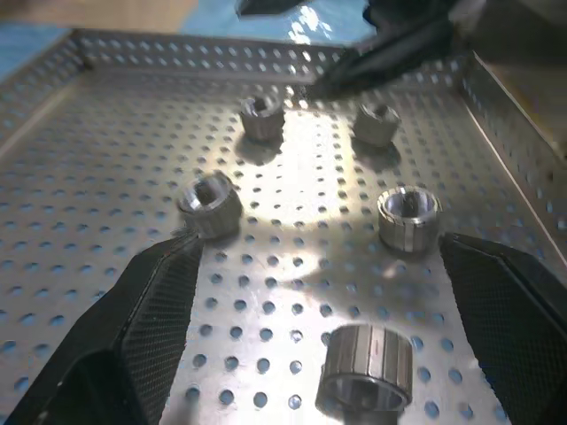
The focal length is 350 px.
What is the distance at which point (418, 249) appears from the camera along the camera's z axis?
0.200m

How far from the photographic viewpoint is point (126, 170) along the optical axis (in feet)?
0.805

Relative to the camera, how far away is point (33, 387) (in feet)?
0.174

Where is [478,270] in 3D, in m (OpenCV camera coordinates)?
(0.046, 0.013, 0.082)

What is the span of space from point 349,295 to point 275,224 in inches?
2.50

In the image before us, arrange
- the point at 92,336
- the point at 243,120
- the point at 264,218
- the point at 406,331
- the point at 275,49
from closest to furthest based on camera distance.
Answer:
the point at 92,336
the point at 406,331
the point at 264,218
the point at 243,120
the point at 275,49

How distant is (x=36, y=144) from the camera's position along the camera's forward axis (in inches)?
10.25

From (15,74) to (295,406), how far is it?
30.6 centimetres

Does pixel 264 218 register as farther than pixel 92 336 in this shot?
Yes

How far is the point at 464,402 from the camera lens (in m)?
0.143

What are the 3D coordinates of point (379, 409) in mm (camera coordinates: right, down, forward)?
(40, 80, 141)

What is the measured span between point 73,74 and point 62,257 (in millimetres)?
215

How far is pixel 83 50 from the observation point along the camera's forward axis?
1.096 ft

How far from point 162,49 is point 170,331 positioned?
0.334 m

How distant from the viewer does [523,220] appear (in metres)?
0.218

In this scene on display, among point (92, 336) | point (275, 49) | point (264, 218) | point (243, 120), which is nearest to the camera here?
point (92, 336)

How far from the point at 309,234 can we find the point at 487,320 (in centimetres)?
13.5

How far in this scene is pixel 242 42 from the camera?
0.329 meters

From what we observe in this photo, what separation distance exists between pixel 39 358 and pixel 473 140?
0.319 meters

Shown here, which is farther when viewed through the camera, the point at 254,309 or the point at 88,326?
the point at 254,309

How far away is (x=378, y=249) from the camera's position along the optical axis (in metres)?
0.200

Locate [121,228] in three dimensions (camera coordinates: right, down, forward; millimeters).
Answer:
(-97, 8, 208)

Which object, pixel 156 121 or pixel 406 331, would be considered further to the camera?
pixel 156 121
